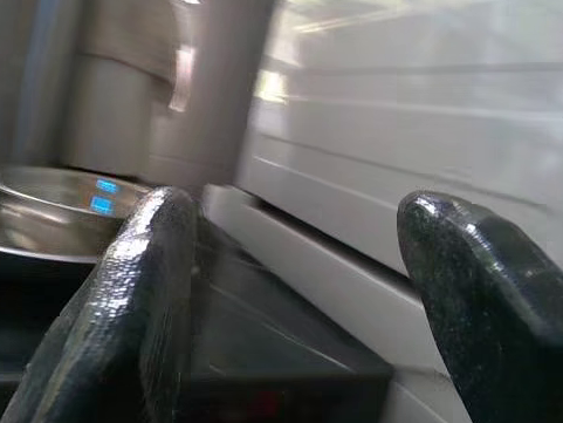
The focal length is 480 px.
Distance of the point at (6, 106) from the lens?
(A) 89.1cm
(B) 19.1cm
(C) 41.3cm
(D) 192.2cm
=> C
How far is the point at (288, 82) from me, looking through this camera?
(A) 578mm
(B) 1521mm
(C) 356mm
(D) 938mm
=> A
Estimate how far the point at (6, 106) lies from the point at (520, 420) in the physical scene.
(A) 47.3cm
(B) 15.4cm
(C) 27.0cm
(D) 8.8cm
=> A
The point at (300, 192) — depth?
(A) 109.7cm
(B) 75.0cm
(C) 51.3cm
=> C
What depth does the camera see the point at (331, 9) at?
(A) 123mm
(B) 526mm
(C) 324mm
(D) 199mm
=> B
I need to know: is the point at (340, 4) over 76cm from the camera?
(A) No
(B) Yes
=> A
